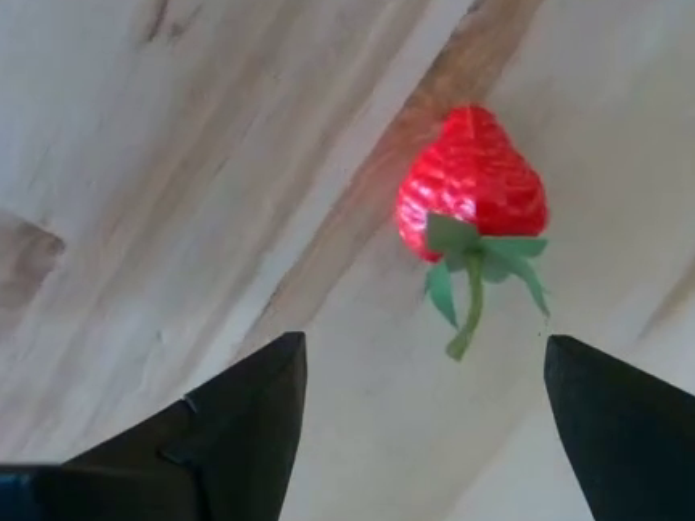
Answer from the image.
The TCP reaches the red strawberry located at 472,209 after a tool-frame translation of 0.8 centimetres right, 3.2 centimetres up and 0.1 centimetres forward.
